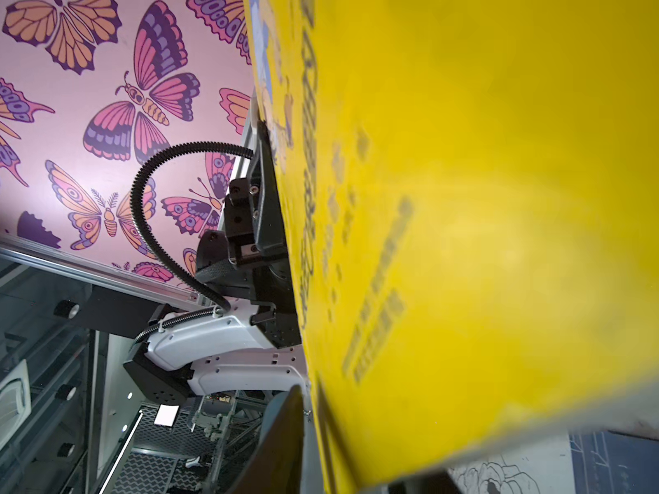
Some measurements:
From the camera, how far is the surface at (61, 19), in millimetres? about 499 mm
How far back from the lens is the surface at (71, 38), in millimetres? about 513 mm
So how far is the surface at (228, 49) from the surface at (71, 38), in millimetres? about 278 mm
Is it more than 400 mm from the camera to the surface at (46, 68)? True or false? true
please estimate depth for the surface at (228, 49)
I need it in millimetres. about 515 mm
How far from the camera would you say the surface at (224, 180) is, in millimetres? about 634 mm
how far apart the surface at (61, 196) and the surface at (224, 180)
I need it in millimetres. about 371 mm
